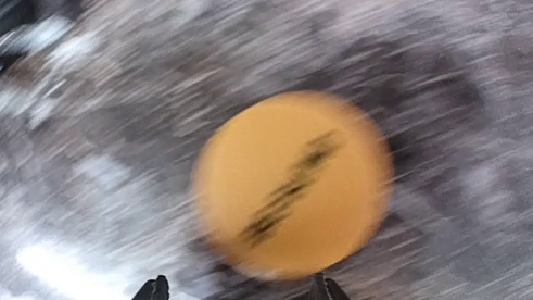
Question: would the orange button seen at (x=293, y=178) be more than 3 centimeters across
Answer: yes

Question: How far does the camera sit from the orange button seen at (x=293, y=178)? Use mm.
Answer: It's roughly 97 millimeters from the lens.

